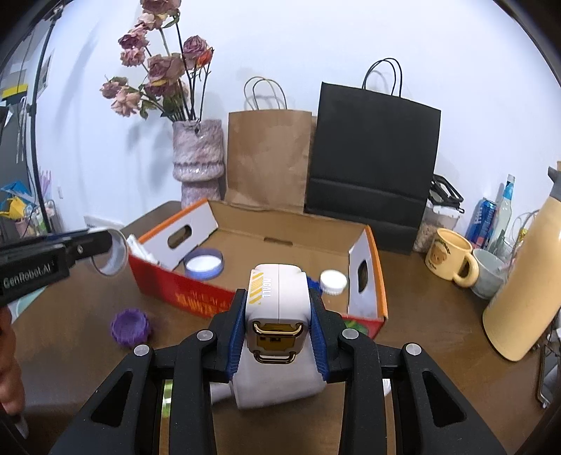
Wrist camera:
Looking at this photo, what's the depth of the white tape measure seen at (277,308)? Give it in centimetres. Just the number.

9.9

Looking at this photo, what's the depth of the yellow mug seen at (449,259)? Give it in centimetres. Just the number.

31.8

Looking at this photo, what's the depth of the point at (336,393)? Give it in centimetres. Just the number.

16.9

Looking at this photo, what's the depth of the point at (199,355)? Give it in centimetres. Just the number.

6.2

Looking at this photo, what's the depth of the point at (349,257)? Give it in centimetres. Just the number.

38.6

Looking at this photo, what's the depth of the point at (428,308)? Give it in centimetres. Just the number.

27.2

